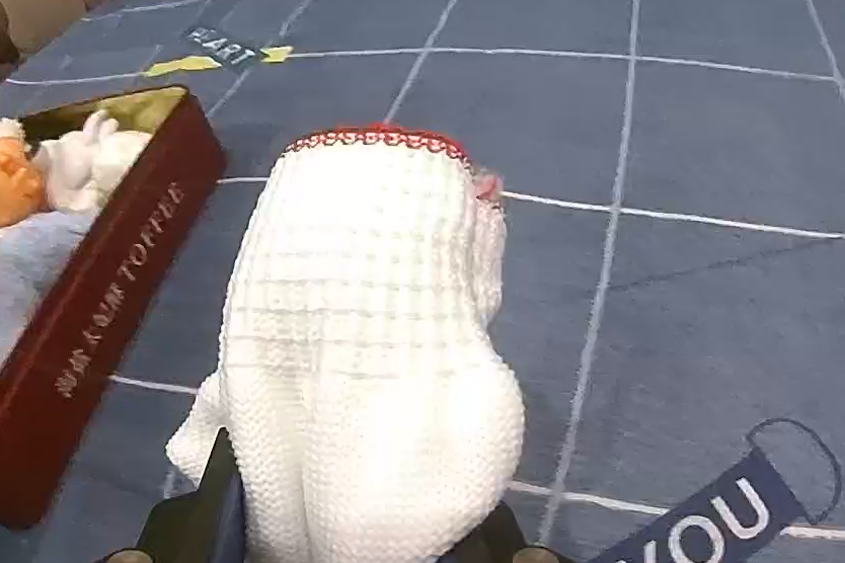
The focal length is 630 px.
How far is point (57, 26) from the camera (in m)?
0.684
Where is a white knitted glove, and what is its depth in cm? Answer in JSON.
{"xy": [360, 388], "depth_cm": 9.5}
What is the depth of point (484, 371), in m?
0.095
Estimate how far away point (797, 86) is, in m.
0.249
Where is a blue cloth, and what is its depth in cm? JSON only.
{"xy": [781, 196], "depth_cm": 21.4}
